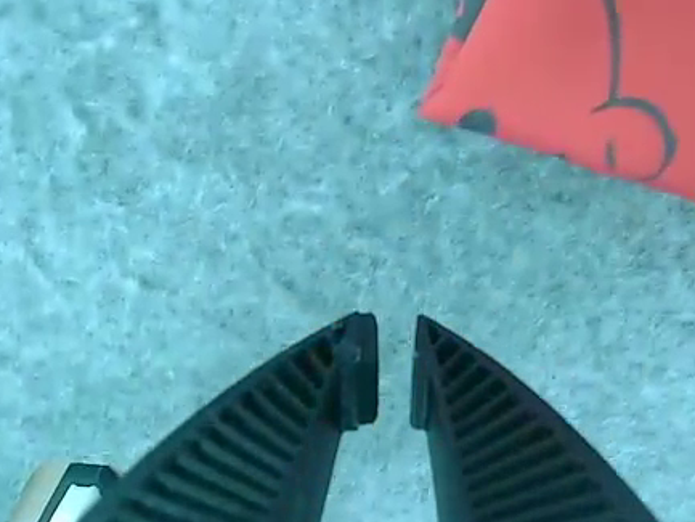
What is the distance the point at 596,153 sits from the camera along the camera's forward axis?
17.0cm

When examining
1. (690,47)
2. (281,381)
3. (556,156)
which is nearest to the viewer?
(281,381)

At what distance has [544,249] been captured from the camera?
207 mm

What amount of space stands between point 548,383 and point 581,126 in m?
0.098

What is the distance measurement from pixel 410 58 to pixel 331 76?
0.021 m

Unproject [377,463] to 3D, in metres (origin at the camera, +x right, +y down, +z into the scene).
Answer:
(0.011, 0.071, 0.261)

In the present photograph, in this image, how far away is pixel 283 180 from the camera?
0.680ft

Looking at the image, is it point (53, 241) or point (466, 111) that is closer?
point (466, 111)

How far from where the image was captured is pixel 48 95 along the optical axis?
0.204 metres

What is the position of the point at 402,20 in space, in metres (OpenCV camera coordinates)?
(0.014, -0.061, 0.179)

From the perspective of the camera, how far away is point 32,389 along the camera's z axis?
0.263 metres

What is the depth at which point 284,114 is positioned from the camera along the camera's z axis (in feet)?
0.646

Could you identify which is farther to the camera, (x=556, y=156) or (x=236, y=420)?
(x=556, y=156)

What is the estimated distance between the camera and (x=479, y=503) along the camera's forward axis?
3.51 inches

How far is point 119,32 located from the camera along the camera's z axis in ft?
0.630

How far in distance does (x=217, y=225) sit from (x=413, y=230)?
58mm

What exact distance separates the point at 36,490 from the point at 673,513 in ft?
0.771

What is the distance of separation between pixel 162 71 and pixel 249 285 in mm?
68

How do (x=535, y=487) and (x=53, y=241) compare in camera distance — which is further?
(x=53, y=241)

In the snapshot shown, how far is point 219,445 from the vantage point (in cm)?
10.0

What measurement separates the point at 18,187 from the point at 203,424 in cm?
14.7

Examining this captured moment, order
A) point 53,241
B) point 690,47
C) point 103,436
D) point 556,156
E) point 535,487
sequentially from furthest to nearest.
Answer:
point 103,436 → point 53,241 → point 556,156 → point 690,47 → point 535,487

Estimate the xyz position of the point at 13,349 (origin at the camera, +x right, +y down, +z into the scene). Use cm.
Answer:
(-10.9, 2.9, 25.4)
